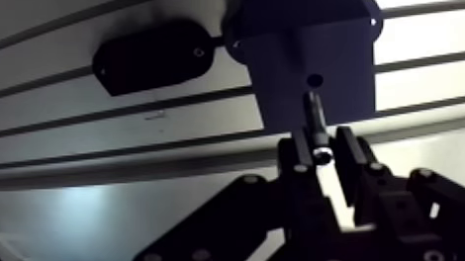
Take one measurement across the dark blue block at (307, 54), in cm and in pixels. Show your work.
Actual span ≈ 7.6 cm
Endpoints: (243, 65), (373, 43)
Apparent span = √((373 − 243)² + (65 − 43)²) = 132 px
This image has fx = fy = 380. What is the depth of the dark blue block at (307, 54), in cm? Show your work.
Distance = focal length × actual span ÷ apparent span = 380 × 7.6 ÷ 132 = 21.9 cm
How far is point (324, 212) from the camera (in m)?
0.104
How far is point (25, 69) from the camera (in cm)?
30.5
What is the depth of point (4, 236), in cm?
49.6
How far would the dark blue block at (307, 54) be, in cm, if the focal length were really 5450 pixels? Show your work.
Distance = focal length × actual span ÷ apparent span = 5450 × 7.6 ÷ 132 = 313.8 cm
